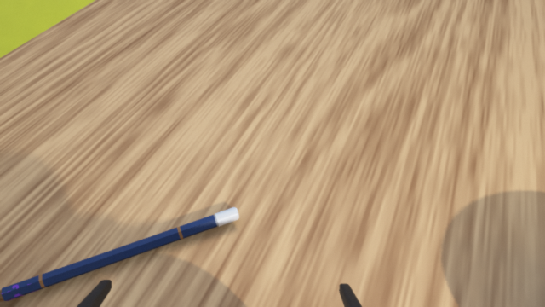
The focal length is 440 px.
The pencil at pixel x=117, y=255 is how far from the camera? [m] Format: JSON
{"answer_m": 0.24}

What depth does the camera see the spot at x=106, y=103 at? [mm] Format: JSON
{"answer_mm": 367}

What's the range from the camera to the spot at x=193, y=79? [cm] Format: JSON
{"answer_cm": 38}

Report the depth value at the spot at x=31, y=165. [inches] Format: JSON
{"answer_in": 12}

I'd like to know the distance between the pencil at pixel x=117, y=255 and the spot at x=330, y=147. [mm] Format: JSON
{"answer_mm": 153}

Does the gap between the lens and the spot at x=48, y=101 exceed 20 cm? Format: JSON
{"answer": true}

